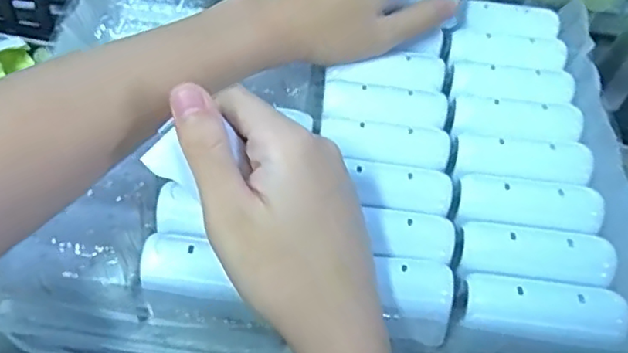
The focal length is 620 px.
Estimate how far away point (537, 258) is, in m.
0.31
